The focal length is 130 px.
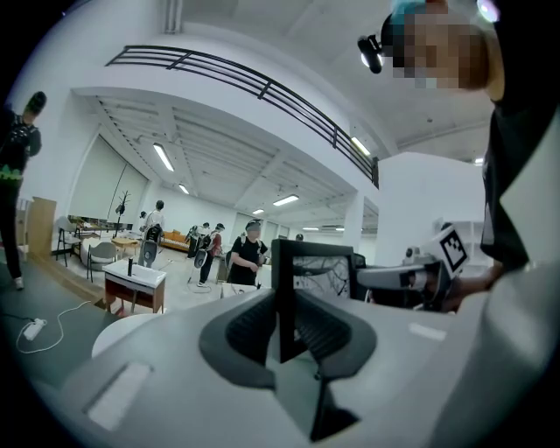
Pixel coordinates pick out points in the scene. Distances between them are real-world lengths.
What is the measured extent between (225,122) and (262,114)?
47.5 cm

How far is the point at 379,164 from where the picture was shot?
290.3cm

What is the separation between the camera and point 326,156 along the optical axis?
187.7cm

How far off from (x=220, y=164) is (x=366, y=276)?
3.508 metres

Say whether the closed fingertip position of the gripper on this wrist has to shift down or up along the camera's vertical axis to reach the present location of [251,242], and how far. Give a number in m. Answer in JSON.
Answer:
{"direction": "down", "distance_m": 0.214}

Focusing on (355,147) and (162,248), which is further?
(162,248)

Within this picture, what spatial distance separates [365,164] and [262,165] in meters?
2.588

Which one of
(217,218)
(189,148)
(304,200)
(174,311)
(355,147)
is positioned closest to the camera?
(174,311)

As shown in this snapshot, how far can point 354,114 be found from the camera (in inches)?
115.21

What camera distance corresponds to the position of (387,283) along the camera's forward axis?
14.0 cm

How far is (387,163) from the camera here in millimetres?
2721

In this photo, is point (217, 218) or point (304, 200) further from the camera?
point (217, 218)

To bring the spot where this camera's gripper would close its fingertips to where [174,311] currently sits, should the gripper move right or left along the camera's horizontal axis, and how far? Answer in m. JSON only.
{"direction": "left", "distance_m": 1.759}

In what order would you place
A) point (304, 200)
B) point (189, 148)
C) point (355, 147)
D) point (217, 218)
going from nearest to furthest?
point (189, 148), point (355, 147), point (304, 200), point (217, 218)

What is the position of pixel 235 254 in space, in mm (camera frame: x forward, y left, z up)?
(1673, 637, -404)

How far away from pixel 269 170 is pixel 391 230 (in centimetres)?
286.9

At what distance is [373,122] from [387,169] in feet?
6.326

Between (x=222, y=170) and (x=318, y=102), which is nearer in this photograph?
(x=318, y=102)

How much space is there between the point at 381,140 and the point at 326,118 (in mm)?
2949

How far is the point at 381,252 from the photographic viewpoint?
2.475 meters

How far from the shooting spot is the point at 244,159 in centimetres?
254.4

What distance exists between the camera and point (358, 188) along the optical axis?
2.278 metres

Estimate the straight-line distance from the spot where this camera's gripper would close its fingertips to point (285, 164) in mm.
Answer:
2658

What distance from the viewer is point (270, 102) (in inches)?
63.83

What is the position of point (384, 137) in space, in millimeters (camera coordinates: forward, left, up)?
(3526, -3570, 3061)

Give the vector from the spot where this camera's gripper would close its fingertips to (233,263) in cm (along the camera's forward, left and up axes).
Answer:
(161.9, 71.1, -50.4)

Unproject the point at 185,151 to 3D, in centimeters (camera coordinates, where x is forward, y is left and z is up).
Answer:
(239.6, 226.3, 165.4)
